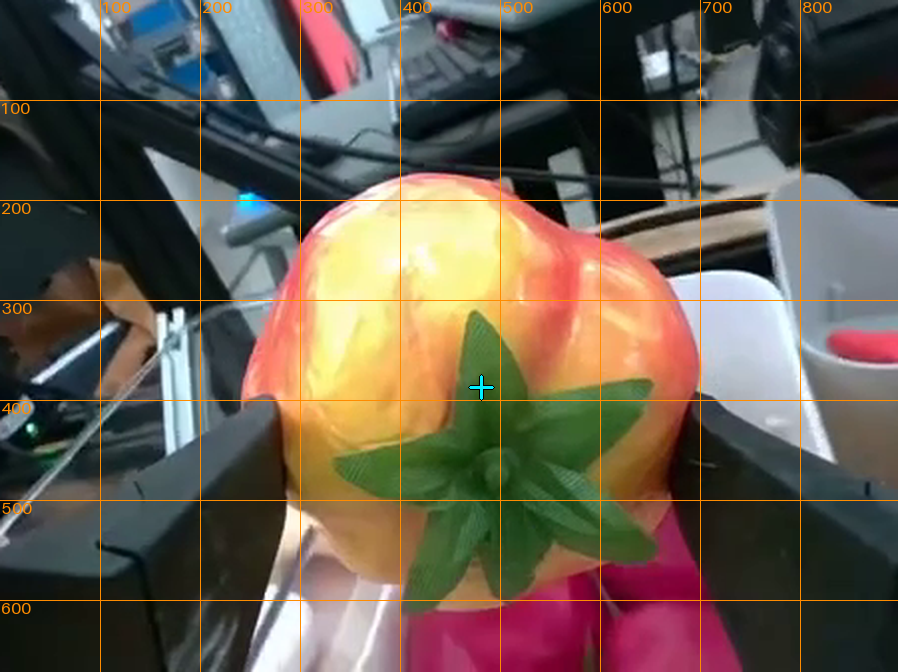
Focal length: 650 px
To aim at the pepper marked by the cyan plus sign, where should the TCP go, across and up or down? 2 mm to the left, then 17 mm up.
